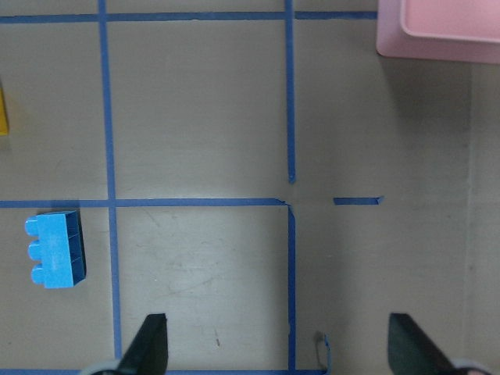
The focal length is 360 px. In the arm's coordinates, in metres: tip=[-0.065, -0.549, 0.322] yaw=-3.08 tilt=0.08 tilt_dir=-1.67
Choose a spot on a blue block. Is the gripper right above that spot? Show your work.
Blue block: at (56, 248)
Where the gripper would land: (260, 224)
Error right in the picture ≈ -0.260 m
Error up in the picture ≈ -0.022 m
Picture right, in the arm's axes = (cos(yaw), sin(yaw)) = (cos(-3.08), sin(-3.08)) = (-0.998, -0.062)
Picture up, in the arm's axes = (-sin(yaw), cos(yaw)) = (0.062, -0.998)
Move = error right × picture right + error up × picture up = -0.260 × (-0.998, -0.062) + (-0.022) × (0.062, -0.998) = (0.258, 0.038) m
New position = tip + move = (-0.065, -0.549) + (0.258, 0.038) = (0.193, -0.511) m
Distance to move = √(0.258² + 0.038²) = 0.261 m
Lined up (within 0.02 m)? 0.261 ≥ 0.02, so no
